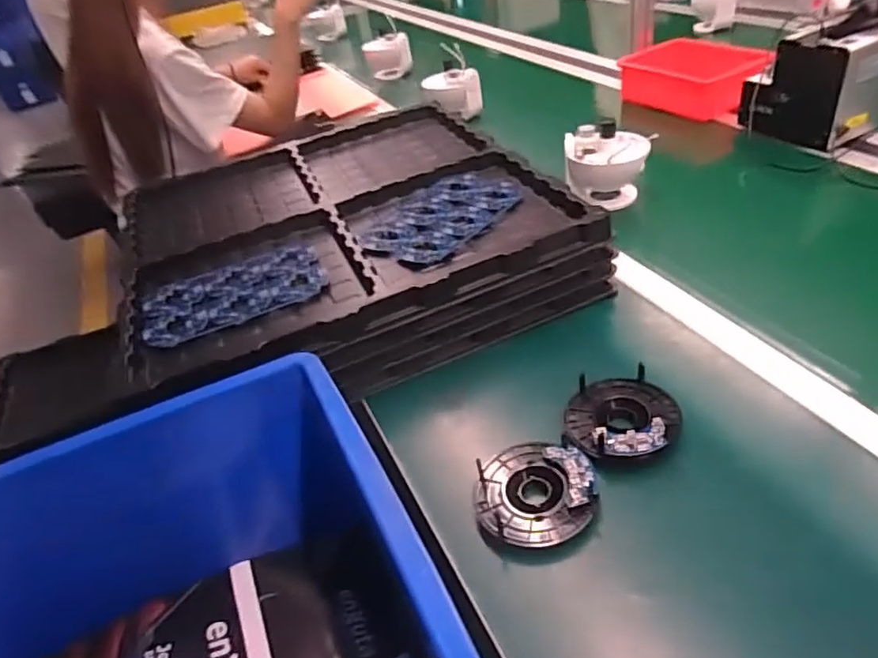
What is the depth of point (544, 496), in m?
0.461
